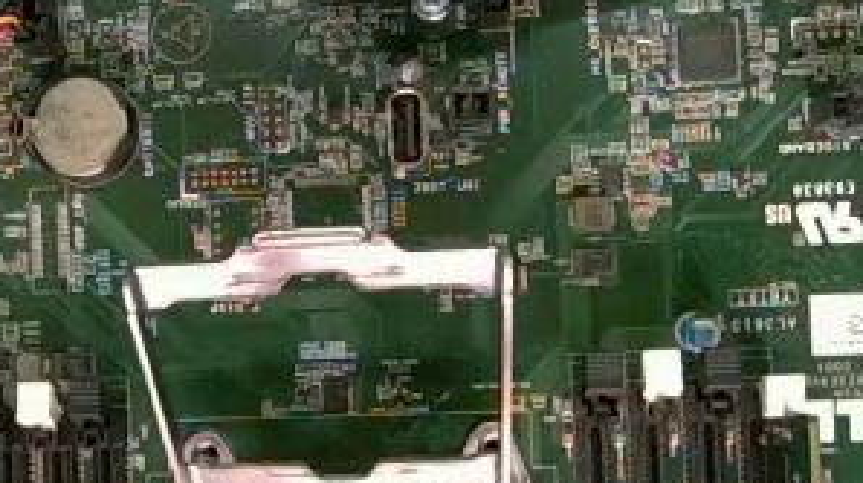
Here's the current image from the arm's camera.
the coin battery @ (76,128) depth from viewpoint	22.9 cm.
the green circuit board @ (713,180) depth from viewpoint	21.8 cm.
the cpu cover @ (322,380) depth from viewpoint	22.6 cm.
